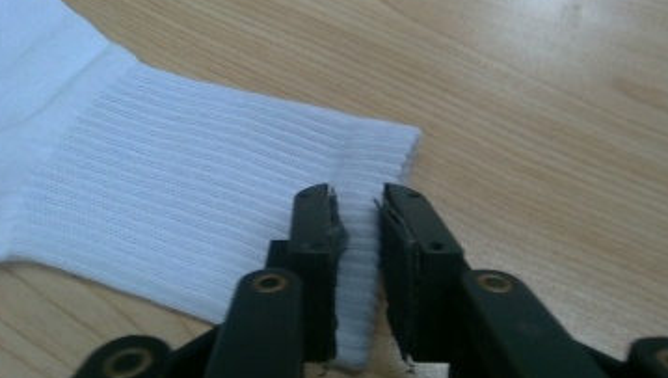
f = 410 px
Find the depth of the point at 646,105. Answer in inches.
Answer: Estimated at 5.5 inches.
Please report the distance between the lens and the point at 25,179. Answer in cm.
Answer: It's roughly 12.3 centimetres from the lens.
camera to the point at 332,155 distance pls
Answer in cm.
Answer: About 11.0 centimetres.
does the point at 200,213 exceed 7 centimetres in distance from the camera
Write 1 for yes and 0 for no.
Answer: 1
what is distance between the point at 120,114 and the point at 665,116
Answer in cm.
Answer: The distance is about 18.3 centimetres.
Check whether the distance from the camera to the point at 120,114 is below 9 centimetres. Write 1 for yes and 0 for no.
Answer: 0
